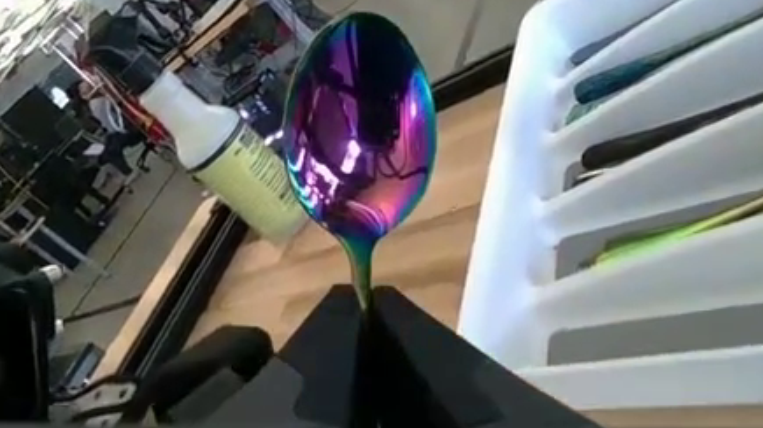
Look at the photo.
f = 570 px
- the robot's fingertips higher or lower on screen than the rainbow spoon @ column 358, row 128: lower
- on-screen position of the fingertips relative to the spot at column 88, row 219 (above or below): below
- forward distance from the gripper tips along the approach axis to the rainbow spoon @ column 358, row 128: 0.009 m
